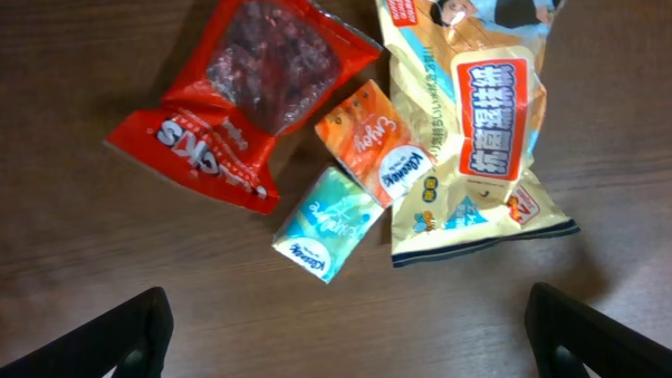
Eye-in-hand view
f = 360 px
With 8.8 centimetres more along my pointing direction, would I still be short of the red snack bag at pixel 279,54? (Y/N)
Y
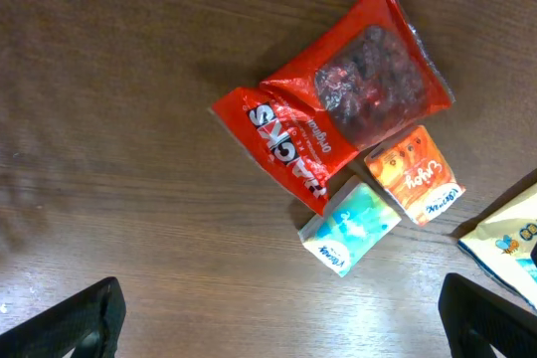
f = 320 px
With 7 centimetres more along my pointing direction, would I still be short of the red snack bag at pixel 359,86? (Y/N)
Y
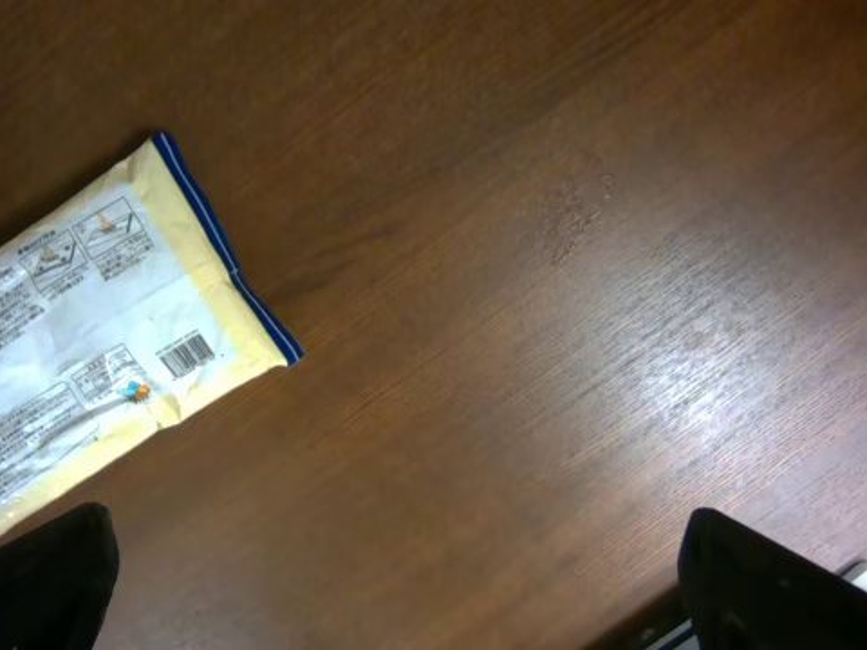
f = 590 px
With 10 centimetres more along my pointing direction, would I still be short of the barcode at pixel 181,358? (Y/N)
Y
